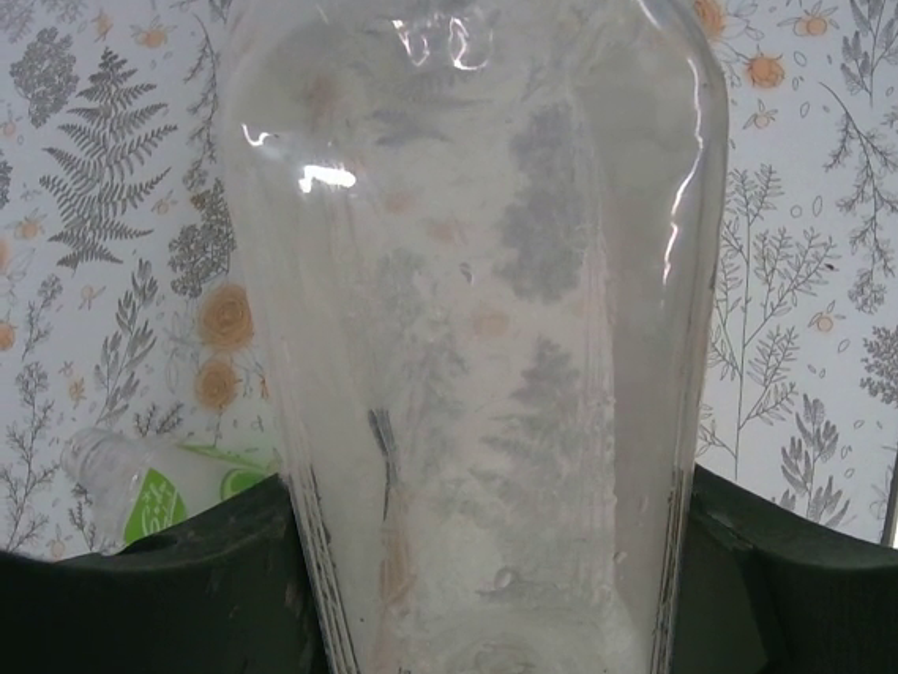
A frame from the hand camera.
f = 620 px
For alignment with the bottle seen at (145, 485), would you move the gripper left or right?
Left
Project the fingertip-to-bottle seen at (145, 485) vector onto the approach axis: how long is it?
Approximately 6.2cm
